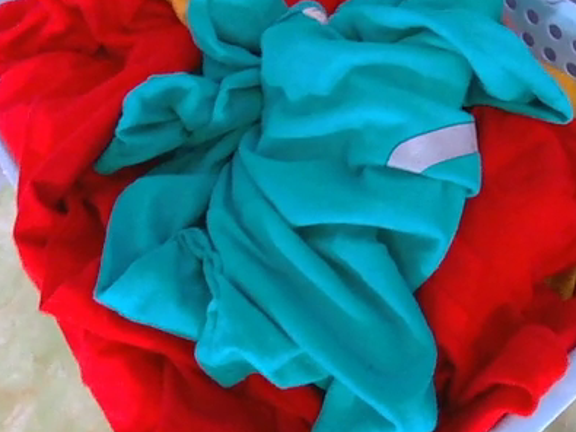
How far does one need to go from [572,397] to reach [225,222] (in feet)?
0.473

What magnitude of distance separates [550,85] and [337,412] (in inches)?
5.77

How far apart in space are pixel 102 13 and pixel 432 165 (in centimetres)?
20.1

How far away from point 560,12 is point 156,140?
0.637 feet

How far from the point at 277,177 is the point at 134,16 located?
14.2 centimetres

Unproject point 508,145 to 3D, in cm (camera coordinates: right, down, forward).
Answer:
(9.3, -3.0, 23.2)

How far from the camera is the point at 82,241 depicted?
25.0cm

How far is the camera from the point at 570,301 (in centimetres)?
21.6

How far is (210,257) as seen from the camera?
0.227 meters

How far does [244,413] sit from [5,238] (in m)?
0.243

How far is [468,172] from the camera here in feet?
0.655

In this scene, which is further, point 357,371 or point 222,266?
point 222,266

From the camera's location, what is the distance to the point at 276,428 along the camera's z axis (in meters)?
0.228

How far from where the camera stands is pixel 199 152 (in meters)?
0.275

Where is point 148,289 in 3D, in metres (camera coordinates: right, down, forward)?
(-0.052, 0.028, 0.218)

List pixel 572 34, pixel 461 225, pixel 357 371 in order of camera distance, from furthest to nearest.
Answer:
1. pixel 572 34
2. pixel 461 225
3. pixel 357 371

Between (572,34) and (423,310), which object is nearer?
(423,310)

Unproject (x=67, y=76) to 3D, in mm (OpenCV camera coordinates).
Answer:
(-112, -71, 306)

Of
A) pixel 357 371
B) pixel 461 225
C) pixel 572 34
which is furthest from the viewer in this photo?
pixel 572 34

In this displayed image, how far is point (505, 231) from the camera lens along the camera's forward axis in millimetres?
218

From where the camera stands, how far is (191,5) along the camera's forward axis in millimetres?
281

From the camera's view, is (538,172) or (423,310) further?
(538,172)

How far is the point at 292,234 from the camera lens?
0.701 ft
